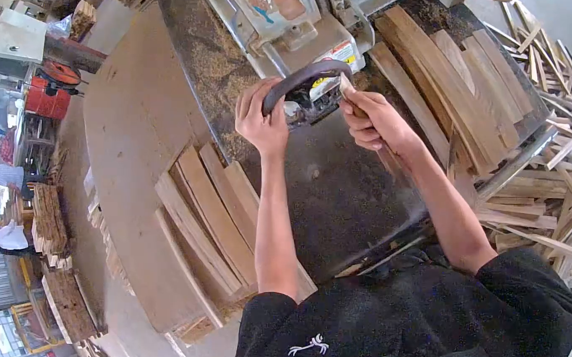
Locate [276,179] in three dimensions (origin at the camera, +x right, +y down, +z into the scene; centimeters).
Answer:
(-1.7, 0.2, 44.2)

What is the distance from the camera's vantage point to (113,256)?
1.619 m

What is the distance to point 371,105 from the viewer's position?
35.9 cm

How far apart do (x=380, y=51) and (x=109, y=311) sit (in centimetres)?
352.6

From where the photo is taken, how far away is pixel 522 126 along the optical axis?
442 millimetres

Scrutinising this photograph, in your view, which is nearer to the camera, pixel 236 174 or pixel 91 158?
pixel 236 174

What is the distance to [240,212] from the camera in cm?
73.2

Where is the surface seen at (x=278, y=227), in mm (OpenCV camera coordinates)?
(-14, 83, 434)

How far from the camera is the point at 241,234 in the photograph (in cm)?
73.1

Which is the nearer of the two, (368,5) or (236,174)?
(368,5)

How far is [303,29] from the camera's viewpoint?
17.92 inches

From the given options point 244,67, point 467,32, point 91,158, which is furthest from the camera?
point 91,158

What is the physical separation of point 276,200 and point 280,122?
0.433 ft

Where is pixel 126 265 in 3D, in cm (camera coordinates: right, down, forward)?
(-74.0, 38.7, 96.2)

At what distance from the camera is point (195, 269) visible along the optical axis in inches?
31.33

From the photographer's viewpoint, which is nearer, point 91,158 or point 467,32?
point 467,32

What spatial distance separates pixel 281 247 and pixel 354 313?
182 mm

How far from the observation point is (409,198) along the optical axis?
58.7cm

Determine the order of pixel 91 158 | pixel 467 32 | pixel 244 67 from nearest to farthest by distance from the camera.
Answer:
pixel 467 32 → pixel 244 67 → pixel 91 158

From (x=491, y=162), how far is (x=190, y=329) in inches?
45.99

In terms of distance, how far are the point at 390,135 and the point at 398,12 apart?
416mm

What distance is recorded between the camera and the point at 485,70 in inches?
18.32

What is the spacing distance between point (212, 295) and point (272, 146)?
1.970 ft
